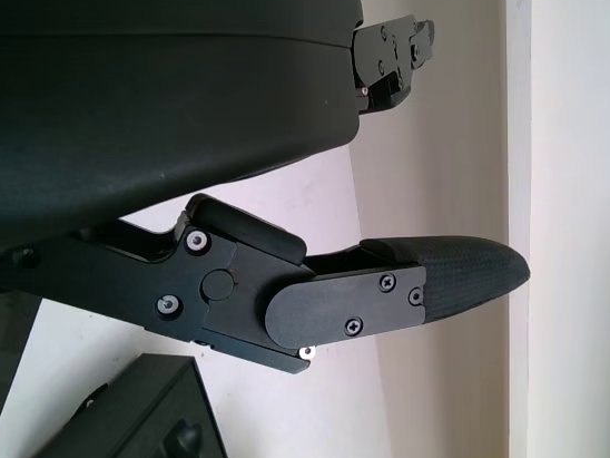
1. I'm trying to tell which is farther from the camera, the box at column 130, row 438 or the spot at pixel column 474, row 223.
the spot at pixel column 474, row 223
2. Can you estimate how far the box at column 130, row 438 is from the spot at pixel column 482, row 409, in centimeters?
~52.9cm
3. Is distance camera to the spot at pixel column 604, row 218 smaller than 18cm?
no
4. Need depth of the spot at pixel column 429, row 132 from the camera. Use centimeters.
~44.5cm
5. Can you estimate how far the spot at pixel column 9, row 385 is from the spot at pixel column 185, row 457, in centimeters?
~9.1cm
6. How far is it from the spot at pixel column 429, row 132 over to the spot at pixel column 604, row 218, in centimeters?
~21.0cm
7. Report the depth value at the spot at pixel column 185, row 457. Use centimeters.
~18.9cm
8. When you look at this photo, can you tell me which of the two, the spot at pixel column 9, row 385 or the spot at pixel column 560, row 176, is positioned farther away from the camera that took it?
the spot at pixel column 560, row 176
